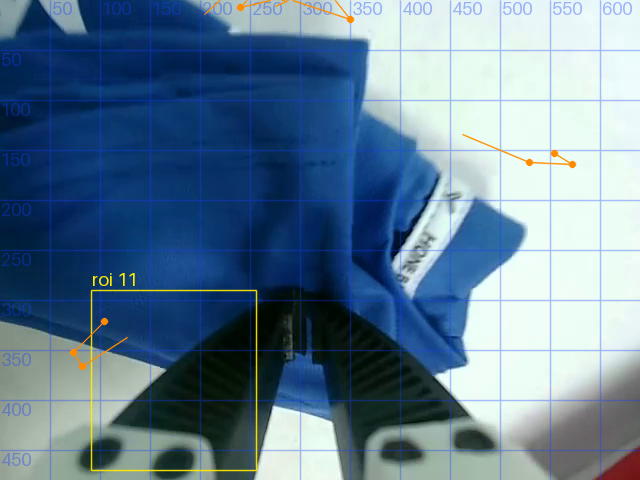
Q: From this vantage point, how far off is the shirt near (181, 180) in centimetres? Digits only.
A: 12.8
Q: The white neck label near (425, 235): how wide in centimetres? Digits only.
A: 1.1
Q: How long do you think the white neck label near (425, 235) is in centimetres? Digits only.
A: 3.4
